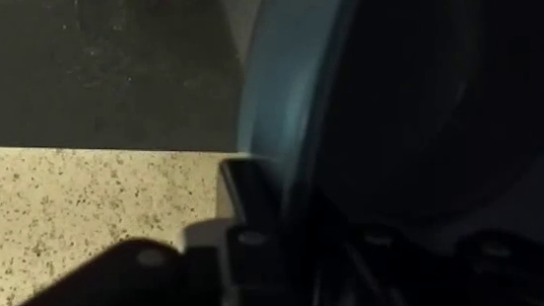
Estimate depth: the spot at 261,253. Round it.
Roughly 13 centimeters from the viewpoint.
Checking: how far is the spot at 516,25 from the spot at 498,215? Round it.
About 6 centimeters.
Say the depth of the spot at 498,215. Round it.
25 centimeters from the camera.
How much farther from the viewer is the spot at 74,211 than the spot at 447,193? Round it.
The spot at 74,211 is farther by 30 centimeters.
